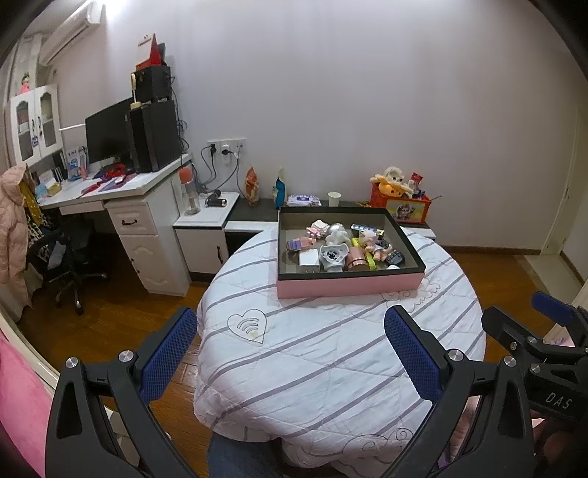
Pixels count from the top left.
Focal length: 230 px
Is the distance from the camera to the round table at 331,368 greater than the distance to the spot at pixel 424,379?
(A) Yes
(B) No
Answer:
(A) Yes
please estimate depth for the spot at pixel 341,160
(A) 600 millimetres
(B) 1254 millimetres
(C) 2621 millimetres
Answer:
(B) 1254 millimetres
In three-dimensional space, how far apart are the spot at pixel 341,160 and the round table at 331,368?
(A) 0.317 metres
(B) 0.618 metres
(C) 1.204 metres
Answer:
(C) 1.204 metres
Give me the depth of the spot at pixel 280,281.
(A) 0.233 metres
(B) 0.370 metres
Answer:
(B) 0.370 metres
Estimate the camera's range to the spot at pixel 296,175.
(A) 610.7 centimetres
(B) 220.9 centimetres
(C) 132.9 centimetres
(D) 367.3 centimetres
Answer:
(C) 132.9 centimetres
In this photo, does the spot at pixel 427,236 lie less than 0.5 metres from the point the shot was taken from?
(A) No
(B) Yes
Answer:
(A) No
